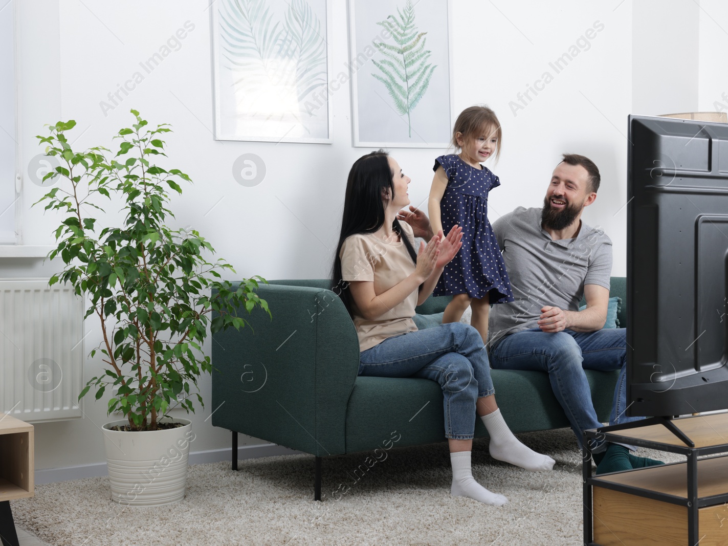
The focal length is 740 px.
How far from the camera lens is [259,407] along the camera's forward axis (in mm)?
2454

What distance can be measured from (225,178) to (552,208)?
126cm

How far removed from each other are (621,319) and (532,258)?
2.07 ft

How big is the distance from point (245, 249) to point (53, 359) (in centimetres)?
81

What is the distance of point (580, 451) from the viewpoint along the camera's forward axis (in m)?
2.89

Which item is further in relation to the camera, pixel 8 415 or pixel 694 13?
pixel 694 13

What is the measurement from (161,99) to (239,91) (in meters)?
0.31

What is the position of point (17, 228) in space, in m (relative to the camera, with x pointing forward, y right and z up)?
(2.61, -1.24, 0.16)

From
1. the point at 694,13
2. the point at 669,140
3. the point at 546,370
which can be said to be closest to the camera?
the point at 669,140

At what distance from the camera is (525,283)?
2.75 m

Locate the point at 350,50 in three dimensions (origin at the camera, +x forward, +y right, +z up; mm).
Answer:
(3095, -58, 936)

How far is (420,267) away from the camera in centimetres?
229

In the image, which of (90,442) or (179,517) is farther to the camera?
(90,442)

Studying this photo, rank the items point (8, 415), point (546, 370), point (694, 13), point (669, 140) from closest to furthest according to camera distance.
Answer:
point (669, 140), point (8, 415), point (546, 370), point (694, 13)

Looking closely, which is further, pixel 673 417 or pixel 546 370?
pixel 546 370

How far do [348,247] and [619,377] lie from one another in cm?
100

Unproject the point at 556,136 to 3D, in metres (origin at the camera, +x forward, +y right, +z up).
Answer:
(3.61, 0.94, 0.67)

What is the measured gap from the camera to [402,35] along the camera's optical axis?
3228 mm

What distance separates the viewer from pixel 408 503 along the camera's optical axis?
2.21 meters

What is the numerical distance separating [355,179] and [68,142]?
102 centimetres

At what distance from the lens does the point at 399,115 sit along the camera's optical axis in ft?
10.5

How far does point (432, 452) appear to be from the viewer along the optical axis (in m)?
2.93

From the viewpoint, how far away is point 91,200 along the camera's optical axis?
2.61m
